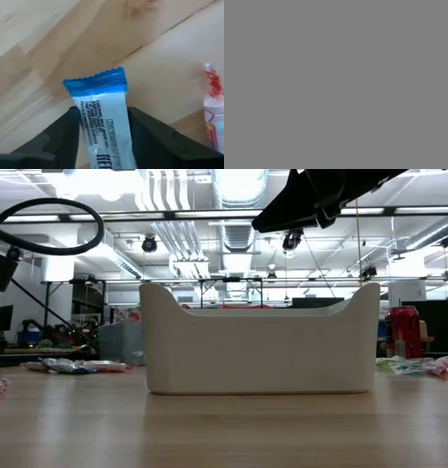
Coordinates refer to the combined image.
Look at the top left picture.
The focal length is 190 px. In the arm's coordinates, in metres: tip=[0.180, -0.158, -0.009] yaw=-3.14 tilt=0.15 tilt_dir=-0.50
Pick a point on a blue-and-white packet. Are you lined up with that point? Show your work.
Blue-and-white packet: pixel (103, 123)
Spot straight below the gripper: (103, 115)
Offset right in the picture ≈ 0.001 m
Offset up in the picture ≈ 0.003 m
Picture right, in the arm's axes = (cos(yaw), sin(yaw)) = (cos(-3.14), sin(-3.14)) = (-1.000, -0.002)
Picture up, in the arm's axes = (-sin(yaw), cos(yaw)) = (0.002, -1.000)
Move = offset right × picture right + offset up × picture up = 0.001 × (-1.000, -0.002) + 0.003 × (0.002, -1.000) = (-0.001, -0.003) m
Target = tip + move = (0.180, -0.158) + (-0.001, -0.003) = (0.179, -0.161) m
Distance to move = √((-0.001)² + (-0.003)²) = 0.003 m
Lined up (within 0.02 m)? 0.003 < 0.02, so yes
